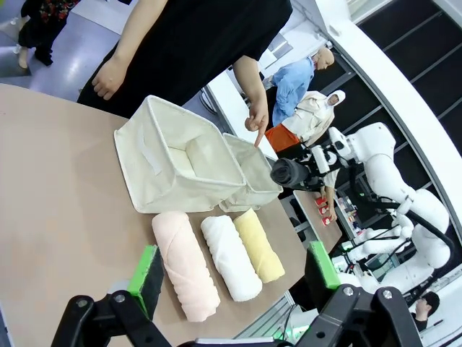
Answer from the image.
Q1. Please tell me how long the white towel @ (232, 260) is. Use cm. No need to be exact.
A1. 21

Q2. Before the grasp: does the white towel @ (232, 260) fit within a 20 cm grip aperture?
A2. yes

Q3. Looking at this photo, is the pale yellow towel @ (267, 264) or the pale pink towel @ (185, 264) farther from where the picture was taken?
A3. pale yellow towel

